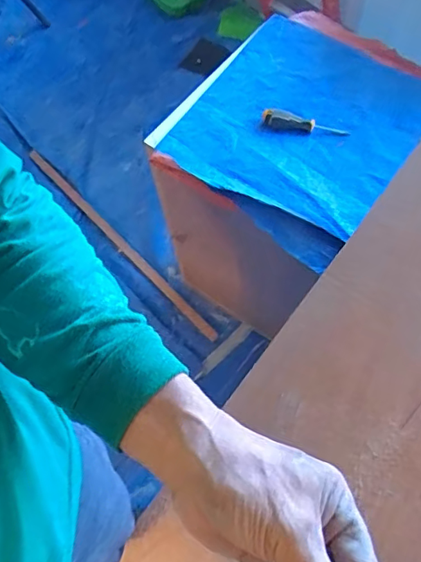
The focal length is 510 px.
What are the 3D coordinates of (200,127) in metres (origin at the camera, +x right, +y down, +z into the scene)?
(-0.019, -0.293, 0.965)

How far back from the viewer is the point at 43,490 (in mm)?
425

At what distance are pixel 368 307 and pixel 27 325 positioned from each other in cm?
55.3

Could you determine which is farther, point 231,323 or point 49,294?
point 231,323

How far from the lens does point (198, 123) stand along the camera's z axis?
970 mm

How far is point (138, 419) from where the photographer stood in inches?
12.95

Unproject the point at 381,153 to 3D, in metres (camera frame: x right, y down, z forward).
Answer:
(0.306, -0.229, 0.891)

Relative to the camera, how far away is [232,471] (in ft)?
0.977

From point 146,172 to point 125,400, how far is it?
1.528 meters

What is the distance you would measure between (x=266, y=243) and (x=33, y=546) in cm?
61.7

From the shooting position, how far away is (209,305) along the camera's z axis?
1.462 meters

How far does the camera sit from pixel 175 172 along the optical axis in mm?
926

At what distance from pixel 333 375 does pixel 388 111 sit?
516mm

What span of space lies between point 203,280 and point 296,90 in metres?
0.612

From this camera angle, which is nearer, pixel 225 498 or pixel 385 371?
pixel 225 498

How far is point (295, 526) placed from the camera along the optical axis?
0.284 meters

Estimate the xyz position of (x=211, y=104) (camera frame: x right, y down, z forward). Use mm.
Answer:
(3, -347, 988)

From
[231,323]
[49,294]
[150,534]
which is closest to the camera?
[49,294]

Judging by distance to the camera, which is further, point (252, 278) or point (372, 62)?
point (252, 278)

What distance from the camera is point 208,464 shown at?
0.997ft

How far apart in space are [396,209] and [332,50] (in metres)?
0.430

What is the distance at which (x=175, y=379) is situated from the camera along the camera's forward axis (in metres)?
0.335

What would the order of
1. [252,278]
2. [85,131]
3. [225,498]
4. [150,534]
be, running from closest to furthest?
[225,498]
[150,534]
[252,278]
[85,131]
